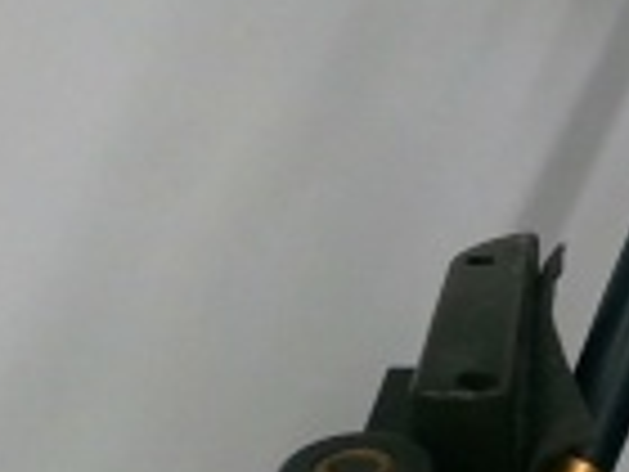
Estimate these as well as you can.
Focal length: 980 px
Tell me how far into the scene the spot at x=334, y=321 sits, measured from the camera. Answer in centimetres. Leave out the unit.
17.5

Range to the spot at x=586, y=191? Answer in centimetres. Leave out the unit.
16.4

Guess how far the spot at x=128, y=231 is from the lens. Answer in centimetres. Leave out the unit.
18.7

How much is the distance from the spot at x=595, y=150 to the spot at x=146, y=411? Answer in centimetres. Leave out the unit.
9.1

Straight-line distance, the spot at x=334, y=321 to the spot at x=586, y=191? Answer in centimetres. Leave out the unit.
4.9

